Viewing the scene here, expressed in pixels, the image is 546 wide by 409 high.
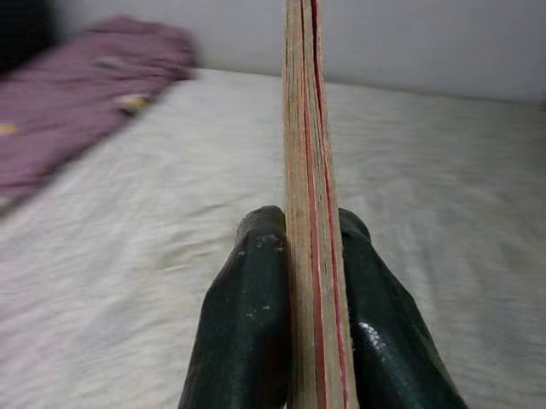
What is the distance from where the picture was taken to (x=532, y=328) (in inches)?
18.18

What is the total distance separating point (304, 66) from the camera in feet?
0.283

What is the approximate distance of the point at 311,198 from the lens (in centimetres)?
7.0

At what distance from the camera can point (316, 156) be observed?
0.074m

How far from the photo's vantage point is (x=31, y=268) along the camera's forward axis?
50.0 centimetres

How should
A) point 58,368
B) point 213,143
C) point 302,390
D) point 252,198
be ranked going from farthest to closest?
1. point 213,143
2. point 252,198
3. point 58,368
4. point 302,390

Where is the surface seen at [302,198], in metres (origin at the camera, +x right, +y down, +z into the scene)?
(0.006, -0.001, 0.074)

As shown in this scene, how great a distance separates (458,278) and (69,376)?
0.532m

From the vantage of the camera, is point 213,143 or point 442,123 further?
point 442,123

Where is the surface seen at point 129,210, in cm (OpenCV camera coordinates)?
(-25.7, 1.1, 61.0)

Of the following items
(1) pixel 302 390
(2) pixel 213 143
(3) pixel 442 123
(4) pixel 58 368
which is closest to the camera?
(1) pixel 302 390

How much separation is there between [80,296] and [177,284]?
12.7 centimetres

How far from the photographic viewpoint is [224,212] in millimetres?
620

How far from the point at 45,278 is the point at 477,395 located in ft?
1.878

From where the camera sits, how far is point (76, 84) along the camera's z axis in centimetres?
97.4

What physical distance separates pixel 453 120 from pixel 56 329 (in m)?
1.050

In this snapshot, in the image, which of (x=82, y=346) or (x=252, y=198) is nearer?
(x=82, y=346)

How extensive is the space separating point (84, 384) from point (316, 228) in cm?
42.3

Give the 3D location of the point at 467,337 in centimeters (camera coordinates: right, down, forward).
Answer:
(24.8, 17.2, 44.4)

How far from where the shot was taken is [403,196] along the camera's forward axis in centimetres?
68.9

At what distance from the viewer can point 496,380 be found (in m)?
0.403

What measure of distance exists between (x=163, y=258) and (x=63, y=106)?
0.619 metres

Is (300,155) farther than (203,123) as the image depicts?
No
